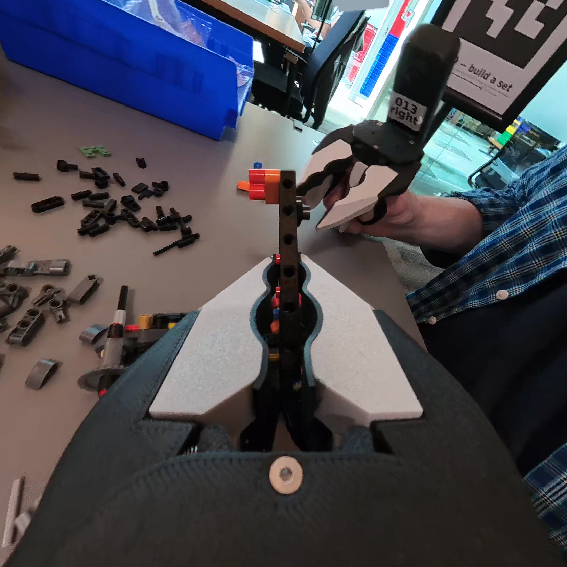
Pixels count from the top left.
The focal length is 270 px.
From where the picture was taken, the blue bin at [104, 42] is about 32.6 centimetres away.
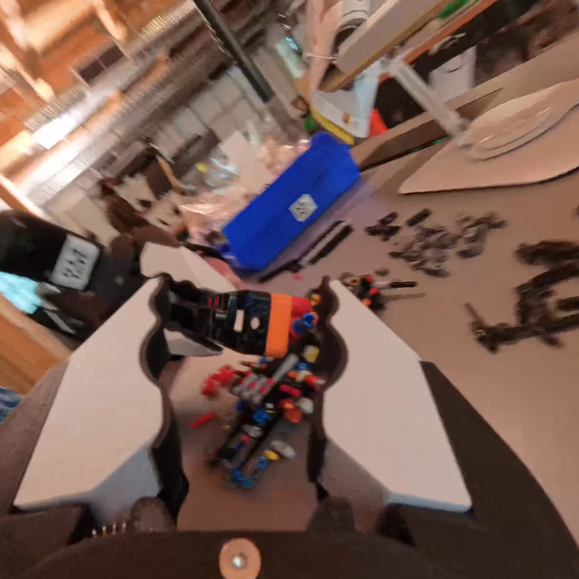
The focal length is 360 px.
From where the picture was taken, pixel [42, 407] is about 7.0 centimetres away.
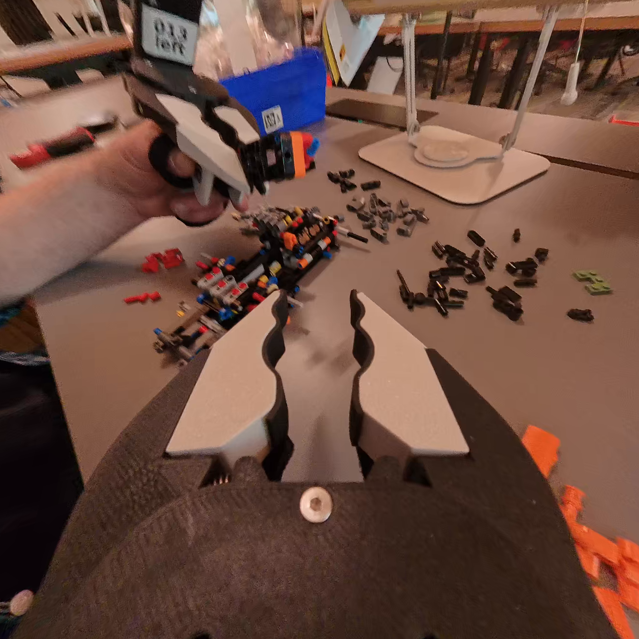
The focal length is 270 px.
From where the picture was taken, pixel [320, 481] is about 15.6 centimetres away.
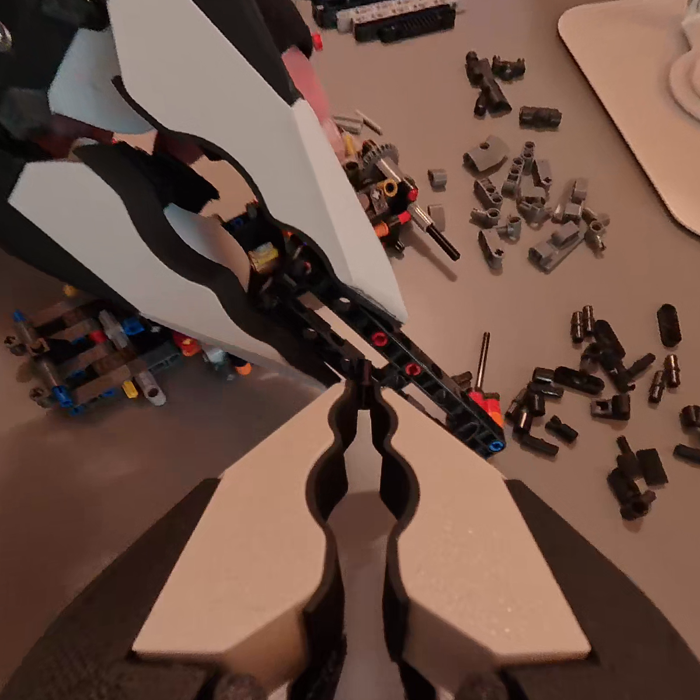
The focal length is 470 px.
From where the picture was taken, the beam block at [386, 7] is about 38.1 centimetres away.
